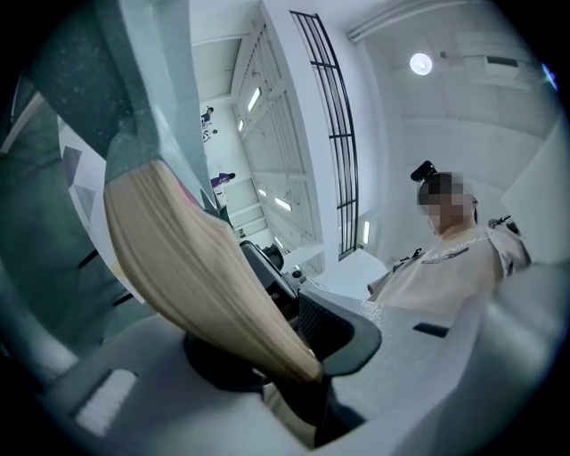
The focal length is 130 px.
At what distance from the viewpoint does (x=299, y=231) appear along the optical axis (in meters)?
4.01

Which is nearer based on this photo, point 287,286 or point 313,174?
point 287,286

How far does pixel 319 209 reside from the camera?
252.1 cm

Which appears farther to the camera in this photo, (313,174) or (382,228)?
(382,228)

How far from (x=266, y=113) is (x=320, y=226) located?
3288 mm

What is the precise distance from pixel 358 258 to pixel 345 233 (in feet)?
2.65

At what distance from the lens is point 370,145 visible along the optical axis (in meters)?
2.69

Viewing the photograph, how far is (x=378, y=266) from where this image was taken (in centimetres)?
296.1

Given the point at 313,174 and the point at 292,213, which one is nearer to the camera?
the point at 313,174

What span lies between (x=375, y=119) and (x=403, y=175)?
5.123ft

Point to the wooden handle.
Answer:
(200, 272)

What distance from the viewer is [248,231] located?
19.081 ft

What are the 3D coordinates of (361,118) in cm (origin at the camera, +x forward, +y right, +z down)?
(232.1, 172.9, -243.9)

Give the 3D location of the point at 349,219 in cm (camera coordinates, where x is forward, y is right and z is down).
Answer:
(319.1, 163.1, -17.0)

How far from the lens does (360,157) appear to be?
269.5 cm

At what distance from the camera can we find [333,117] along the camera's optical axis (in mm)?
2073

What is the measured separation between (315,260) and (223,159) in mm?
5360

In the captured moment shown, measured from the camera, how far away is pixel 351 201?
296.5 centimetres
